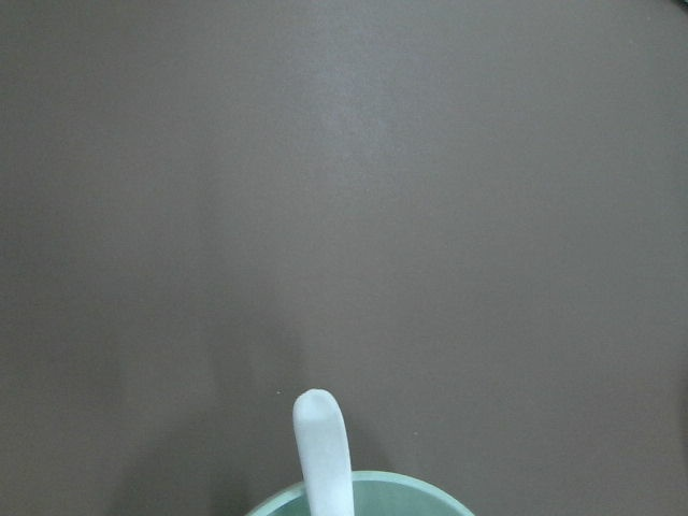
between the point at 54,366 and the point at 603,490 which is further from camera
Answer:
the point at 603,490
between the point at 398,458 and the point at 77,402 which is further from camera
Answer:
the point at 398,458
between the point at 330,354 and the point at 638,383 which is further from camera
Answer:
the point at 638,383
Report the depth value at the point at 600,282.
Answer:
29.8 cm
